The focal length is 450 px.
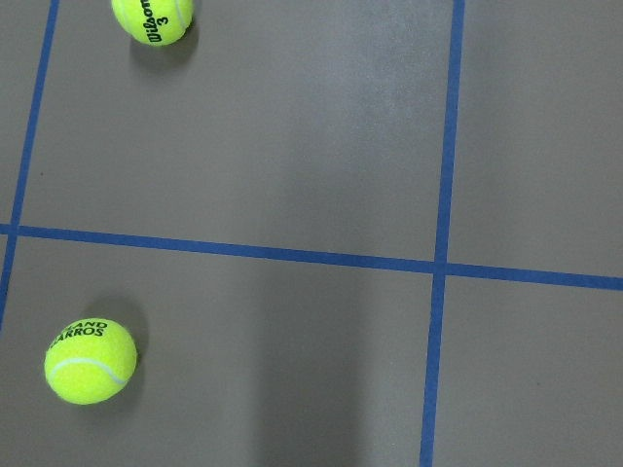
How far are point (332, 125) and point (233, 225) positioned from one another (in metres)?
0.13

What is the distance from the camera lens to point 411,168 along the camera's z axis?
1.273 ft

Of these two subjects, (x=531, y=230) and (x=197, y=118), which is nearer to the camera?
(x=531, y=230)

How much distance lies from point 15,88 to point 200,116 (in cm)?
20.3

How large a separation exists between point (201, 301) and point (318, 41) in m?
0.26

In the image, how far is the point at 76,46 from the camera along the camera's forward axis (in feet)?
1.48

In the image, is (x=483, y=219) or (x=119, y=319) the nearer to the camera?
(x=483, y=219)

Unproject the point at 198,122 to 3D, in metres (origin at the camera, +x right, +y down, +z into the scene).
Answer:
(-0.106, -0.103, 0.421)

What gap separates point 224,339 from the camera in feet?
1.29

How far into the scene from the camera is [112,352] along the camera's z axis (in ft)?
1.16

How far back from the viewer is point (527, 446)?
351 millimetres

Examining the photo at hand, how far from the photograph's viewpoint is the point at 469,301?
369 millimetres

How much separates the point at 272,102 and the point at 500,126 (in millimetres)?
202

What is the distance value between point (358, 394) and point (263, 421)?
0.278 ft

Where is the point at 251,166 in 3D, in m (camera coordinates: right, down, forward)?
(-0.055, -0.059, 0.409)

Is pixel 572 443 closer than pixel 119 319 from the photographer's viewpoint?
Yes

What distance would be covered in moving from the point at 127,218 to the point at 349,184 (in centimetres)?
21.0

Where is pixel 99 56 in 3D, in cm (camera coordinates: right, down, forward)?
(-21.0, -17.4, 44.5)

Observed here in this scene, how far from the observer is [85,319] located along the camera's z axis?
37.5 centimetres

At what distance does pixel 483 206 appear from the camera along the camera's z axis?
0.38m

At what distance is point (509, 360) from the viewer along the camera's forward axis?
360mm
